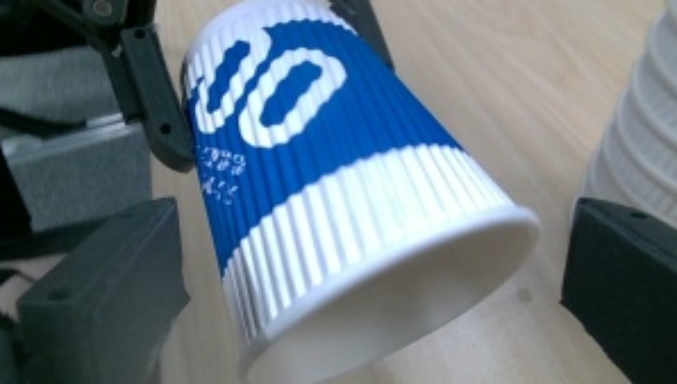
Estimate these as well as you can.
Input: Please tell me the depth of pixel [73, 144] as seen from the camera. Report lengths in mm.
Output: 1176 mm
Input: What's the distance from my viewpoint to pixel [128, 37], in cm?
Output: 13 cm
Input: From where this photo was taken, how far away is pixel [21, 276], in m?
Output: 0.32 m
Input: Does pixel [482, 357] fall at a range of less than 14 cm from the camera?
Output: no
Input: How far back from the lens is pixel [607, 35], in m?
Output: 0.32 m
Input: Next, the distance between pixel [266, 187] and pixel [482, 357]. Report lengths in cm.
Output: 13 cm
